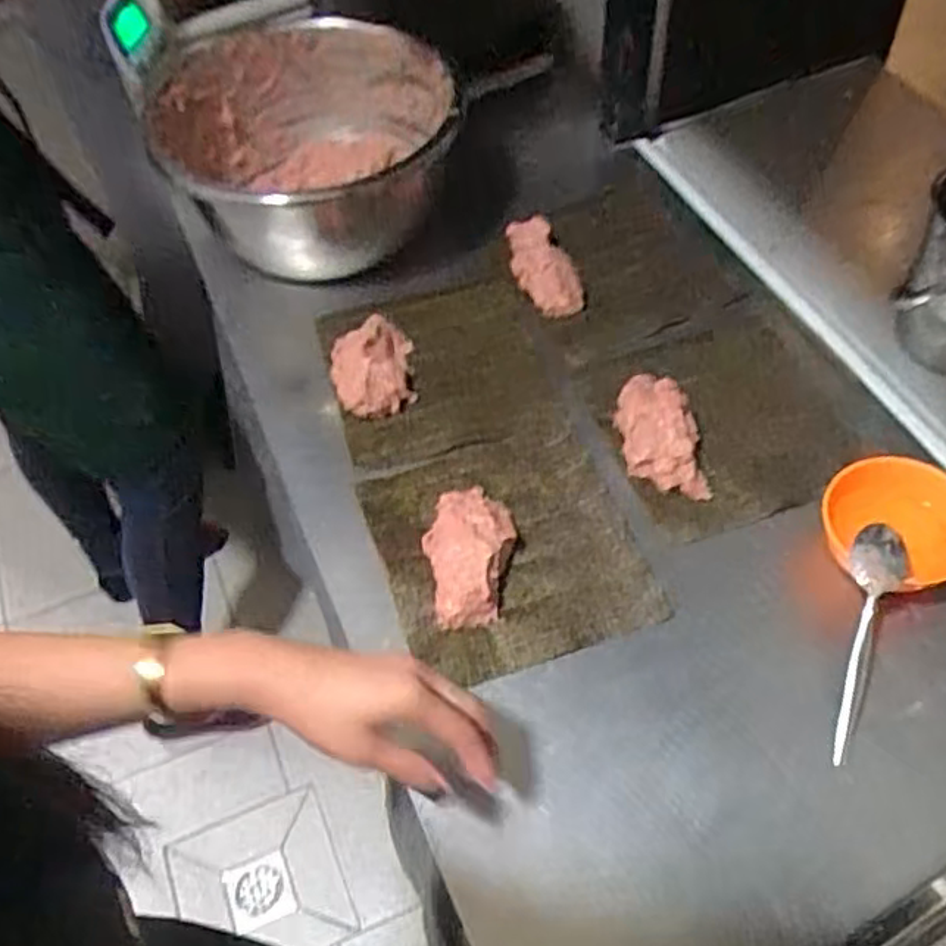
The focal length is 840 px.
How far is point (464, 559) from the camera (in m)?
0.611
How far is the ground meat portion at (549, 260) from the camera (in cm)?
78.9
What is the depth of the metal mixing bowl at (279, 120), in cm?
83.0
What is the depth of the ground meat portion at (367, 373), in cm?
73.9
